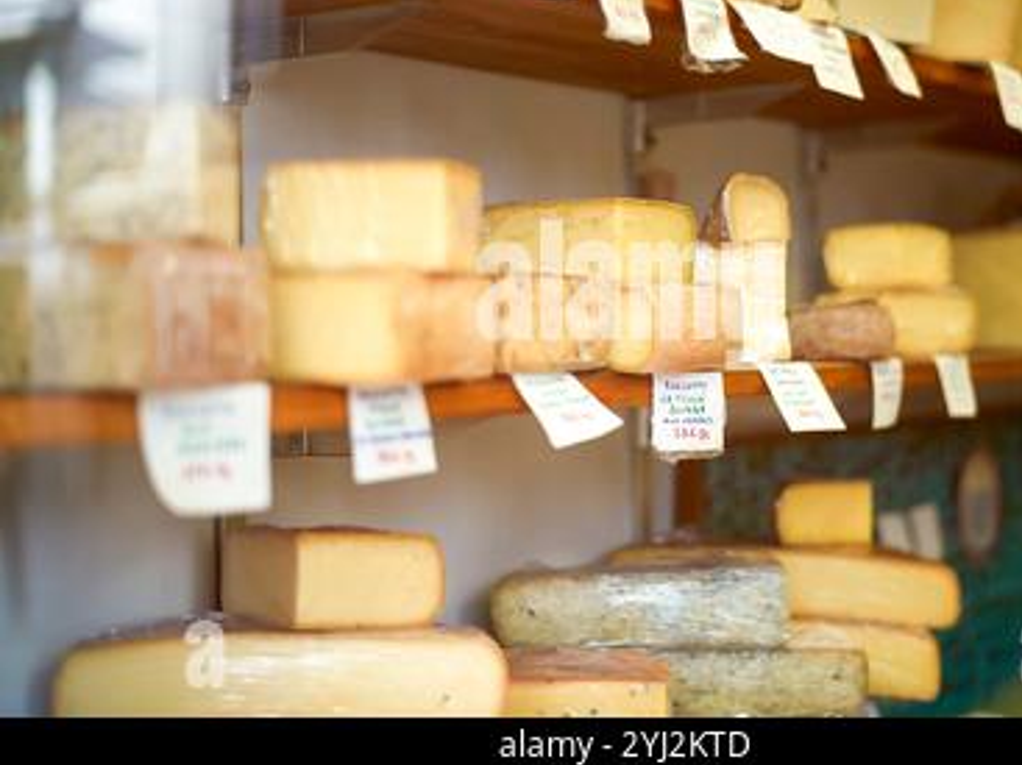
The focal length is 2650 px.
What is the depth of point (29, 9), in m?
1.630
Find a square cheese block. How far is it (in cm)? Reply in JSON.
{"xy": [282, 674], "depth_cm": 184.6}
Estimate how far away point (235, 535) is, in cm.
193.7
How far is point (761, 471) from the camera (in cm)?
256.2
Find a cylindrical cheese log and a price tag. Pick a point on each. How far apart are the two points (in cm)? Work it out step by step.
Cylindrical cheese log: pixel (644, 605), depth ≈ 221.5 cm
Price tag: pixel (207, 449), depth ≈ 166.4 cm
Offset in the image plane ≈ 31.9 cm
Depth offset = 221.5 - 166.4 = 55.1 cm
Total distance = sqrt(offset in the image plane^2 + depth offset^2) = sqrt(31.9^2 + 55.1^2) = 63.7 cm
